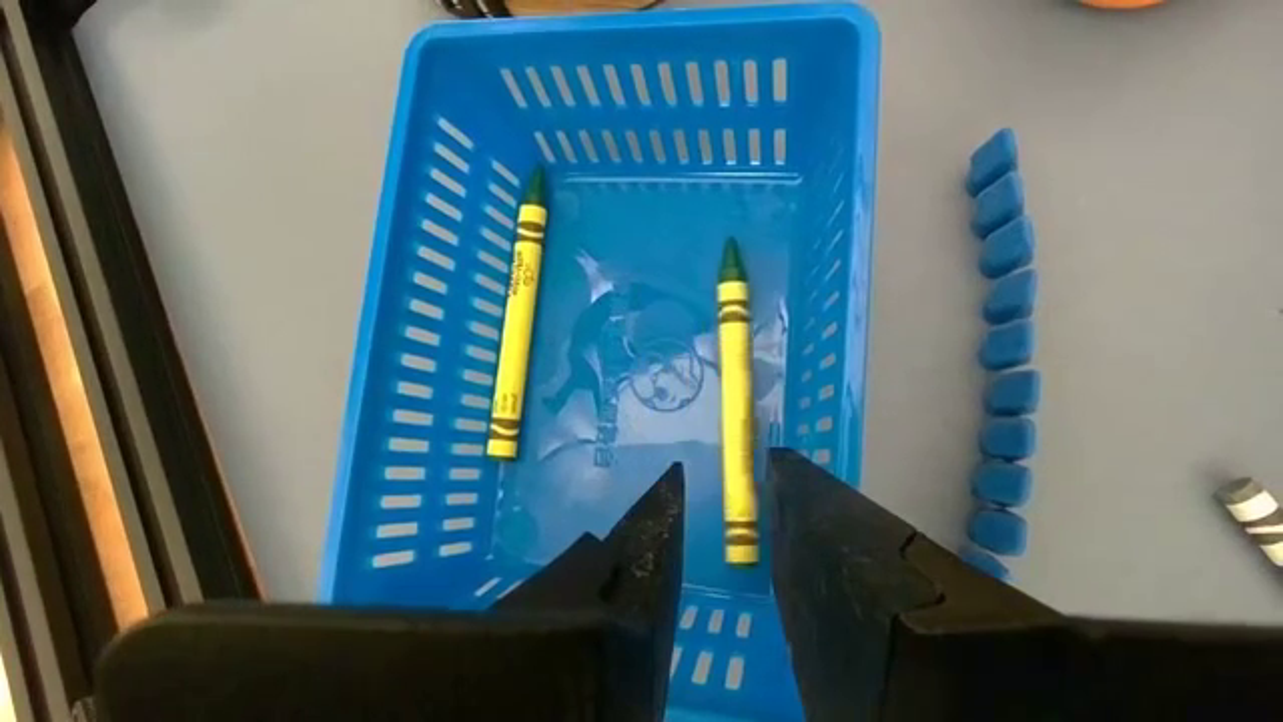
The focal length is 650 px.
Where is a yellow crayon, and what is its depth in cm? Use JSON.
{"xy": [532, 213], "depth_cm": 19.9}
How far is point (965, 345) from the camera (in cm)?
17.8
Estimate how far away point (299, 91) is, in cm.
23.7
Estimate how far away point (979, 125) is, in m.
0.186
